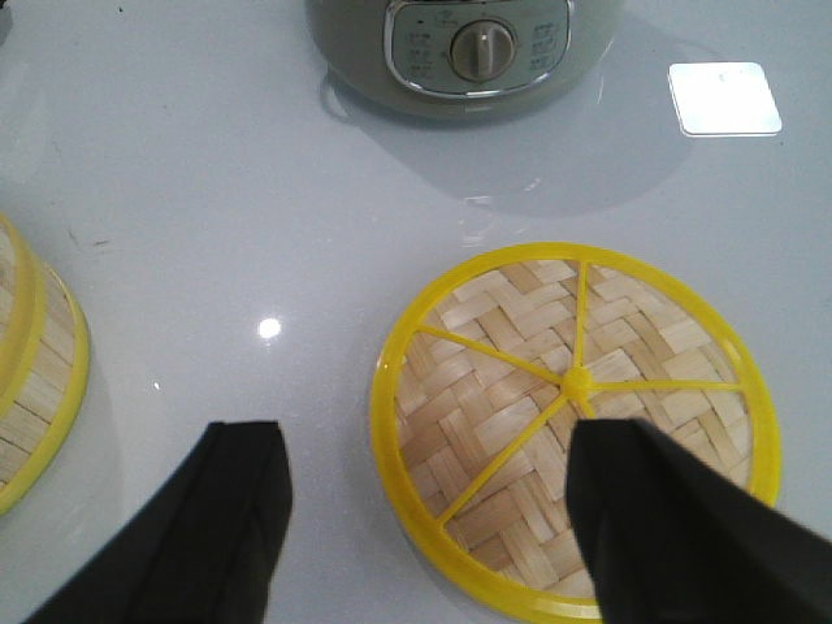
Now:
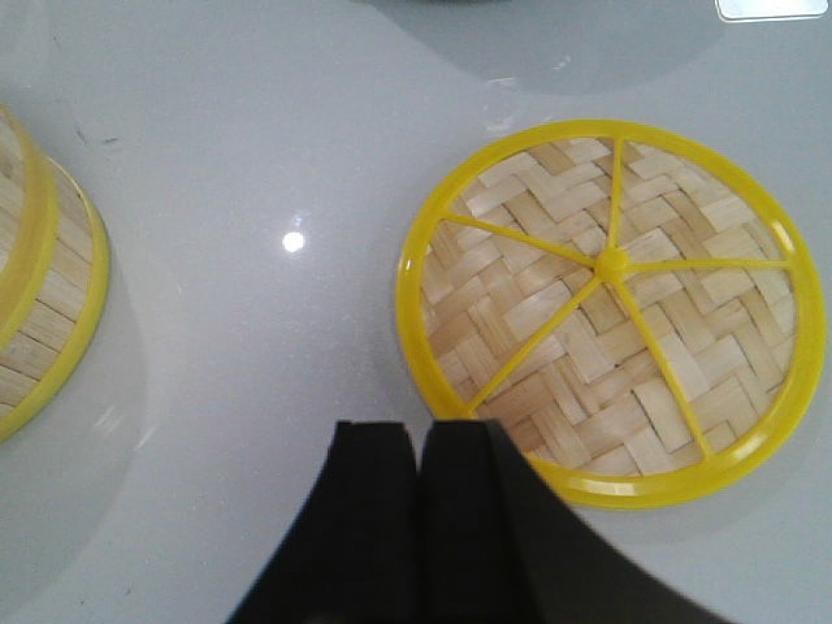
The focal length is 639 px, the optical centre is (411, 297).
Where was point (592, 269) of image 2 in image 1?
[558, 386]
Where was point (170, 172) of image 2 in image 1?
[157, 274]
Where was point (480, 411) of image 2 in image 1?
[449, 526]
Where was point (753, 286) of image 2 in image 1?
[710, 408]
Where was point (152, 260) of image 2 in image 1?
[132, 361]
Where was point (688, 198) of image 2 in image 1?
[647, 320]
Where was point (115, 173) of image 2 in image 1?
[102, 274]
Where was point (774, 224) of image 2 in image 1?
[727, 347]
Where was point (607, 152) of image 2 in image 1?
[573, 274]
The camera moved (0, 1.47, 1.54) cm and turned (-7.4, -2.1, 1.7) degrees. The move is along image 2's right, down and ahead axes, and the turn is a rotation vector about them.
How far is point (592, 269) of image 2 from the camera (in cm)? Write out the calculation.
Same point in image 1: (558, 386)
Lens distortion: small
Corrected for the turn = (558, 386) rotated by (7.4, 2.1, -1.7) degrees = (583, 299)
Shift in y = 299 - 269 = 30 px
Pixels from centre = 299 - 297 = 2 px
Depth = (focal length × move down - pixels from centre × move ahead) / shift = (639 × 1.47 - 2 × 1.54) / 30 = (939.33 - 3.08) / 30 = 936.25 / 30 = 31.2 cm
